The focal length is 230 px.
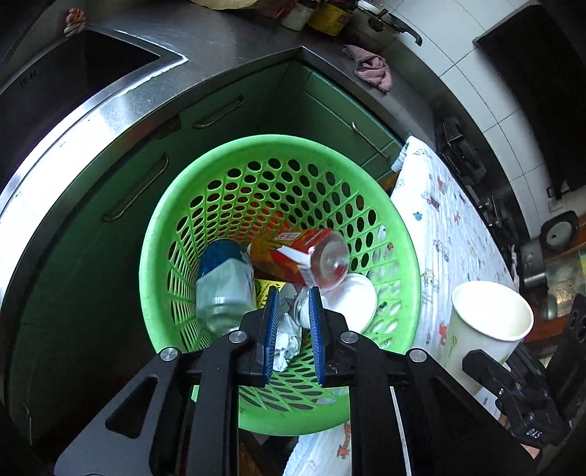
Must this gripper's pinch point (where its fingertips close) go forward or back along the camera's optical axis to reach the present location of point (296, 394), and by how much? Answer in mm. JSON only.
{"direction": "forward", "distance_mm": 49}

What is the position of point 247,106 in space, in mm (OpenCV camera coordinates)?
(-105, -284, 427)

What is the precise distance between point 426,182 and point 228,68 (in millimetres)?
375

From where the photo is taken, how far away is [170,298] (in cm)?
14.2

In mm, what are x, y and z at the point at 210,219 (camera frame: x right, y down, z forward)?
(-94, -18, 239)

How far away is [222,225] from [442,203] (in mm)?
381

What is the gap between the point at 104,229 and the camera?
0.726ft

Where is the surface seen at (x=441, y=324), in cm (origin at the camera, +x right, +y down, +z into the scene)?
(20.7, 12.4, 25.3)

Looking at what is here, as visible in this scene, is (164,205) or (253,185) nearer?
(164,205)

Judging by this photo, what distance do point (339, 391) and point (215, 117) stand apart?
43.3 cm

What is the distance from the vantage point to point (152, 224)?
0.419ft

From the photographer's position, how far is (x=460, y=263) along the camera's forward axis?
1.079 ft

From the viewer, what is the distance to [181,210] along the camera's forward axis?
0.152m

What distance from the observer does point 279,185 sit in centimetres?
27.1

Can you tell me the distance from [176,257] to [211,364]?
133 millimetres

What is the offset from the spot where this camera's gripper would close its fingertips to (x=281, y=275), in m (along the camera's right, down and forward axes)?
(-0.017, 0.014, 0.152)

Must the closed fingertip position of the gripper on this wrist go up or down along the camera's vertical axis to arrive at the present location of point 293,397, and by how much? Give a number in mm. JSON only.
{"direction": "down", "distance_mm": 114}

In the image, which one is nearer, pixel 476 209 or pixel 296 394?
pixel 296 394

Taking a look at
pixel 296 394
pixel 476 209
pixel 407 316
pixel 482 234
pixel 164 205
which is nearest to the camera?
pixel 164 205

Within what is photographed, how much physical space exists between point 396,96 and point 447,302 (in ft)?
1.830

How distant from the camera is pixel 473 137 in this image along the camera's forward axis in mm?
715

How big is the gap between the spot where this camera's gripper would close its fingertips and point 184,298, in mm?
114

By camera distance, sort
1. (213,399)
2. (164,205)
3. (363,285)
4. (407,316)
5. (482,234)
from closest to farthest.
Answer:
(213,399), (164,205), (407,316), (363,285), (482,234)

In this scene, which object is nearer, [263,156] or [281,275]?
[263,156]

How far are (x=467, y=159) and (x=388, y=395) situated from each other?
86.0 centimetres

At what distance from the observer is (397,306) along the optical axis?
231 mm

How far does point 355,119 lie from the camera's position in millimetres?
490
